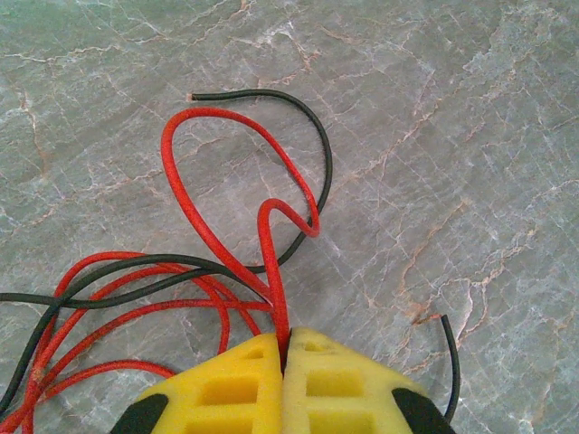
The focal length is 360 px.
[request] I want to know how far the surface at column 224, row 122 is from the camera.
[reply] I'd say 177 mm.
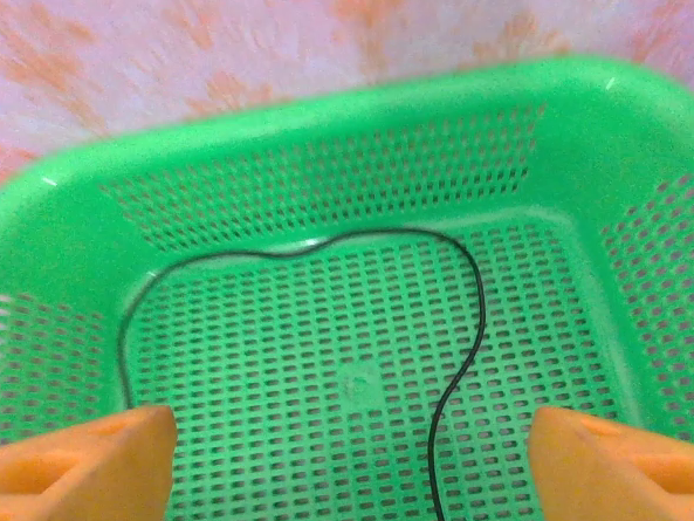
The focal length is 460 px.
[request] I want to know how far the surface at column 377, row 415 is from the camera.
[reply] I'd say 264 mm.
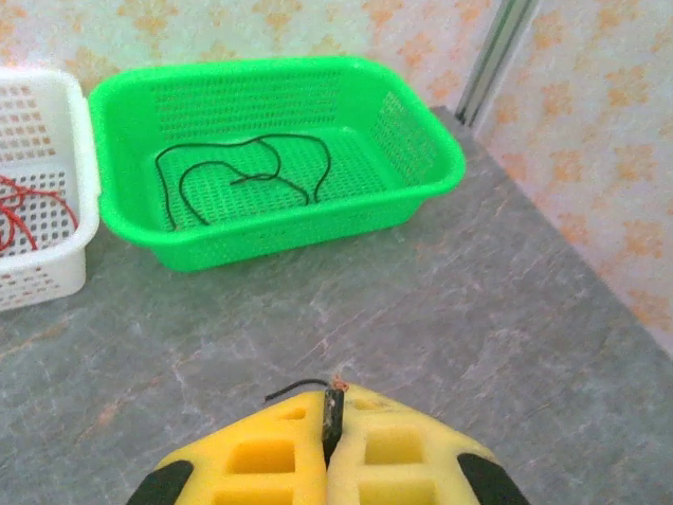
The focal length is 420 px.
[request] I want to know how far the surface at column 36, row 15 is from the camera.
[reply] I'd say 402 mm.
